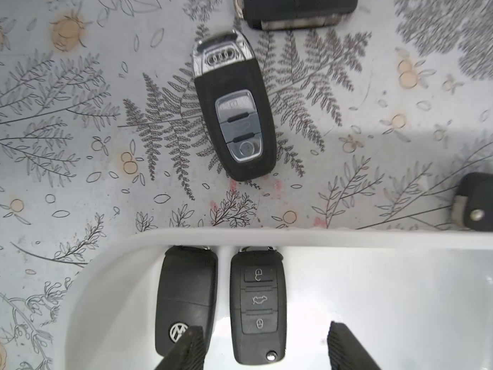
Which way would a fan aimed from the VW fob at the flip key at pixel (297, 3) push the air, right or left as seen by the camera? Right.
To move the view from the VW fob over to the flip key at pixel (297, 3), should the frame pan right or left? Right.
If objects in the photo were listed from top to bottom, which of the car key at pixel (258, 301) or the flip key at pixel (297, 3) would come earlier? The flip key.
